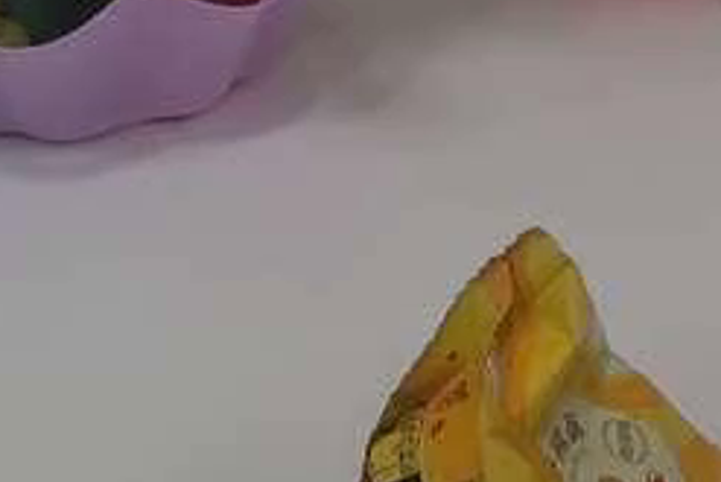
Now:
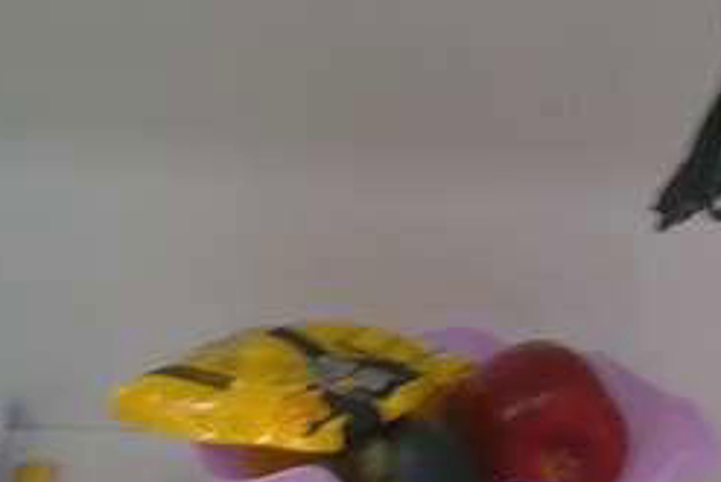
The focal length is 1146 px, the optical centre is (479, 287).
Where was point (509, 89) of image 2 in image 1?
out of view
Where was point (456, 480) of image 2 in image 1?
[80, 5]
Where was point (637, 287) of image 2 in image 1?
out of view
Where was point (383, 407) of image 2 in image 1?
out of view
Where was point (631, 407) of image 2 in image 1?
out of view
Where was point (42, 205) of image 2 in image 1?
out of view
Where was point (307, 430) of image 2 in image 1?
out of view
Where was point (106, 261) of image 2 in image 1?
out of view
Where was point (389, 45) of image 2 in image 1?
out of view
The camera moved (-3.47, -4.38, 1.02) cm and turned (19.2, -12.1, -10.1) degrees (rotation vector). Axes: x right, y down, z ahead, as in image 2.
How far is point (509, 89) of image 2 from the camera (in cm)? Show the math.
Same point in image 1: out of view, so can't triangulate
Depth by eye ≈ 54.5 cm
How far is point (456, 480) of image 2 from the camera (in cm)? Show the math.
Same point in image 1: (80, 5)
Lens distortion: small
Corrected for the turn = (80, 5) rotated by (-19.2, 12.1, 10.1) degrees = (363, 358)
Disparity in y = 358 − 480 = -122 px
Pixels from centre = 358 − 287 = 71 px
Depth = (focal length × move down − pixels from centre × move ahead) ÷ disparity = (1146 × (-4.38) − 71 × 1.02) ÷ (-122) = (-5019.48 − 72.42) ÷ (-122) = -5091.9 ÷ (-122) = 41.7 cm
